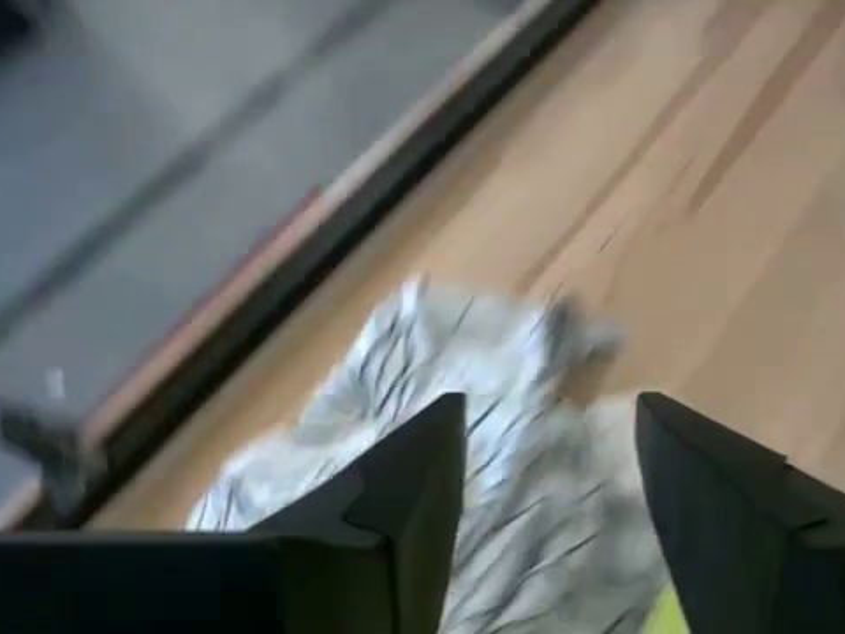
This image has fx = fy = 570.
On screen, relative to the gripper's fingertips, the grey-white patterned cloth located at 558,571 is lower.
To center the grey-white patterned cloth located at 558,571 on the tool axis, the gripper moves 0.4 inches to the right and 4.7 inches down.
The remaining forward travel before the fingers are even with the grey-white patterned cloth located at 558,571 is 3.5 inches.
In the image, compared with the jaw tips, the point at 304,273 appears higher.
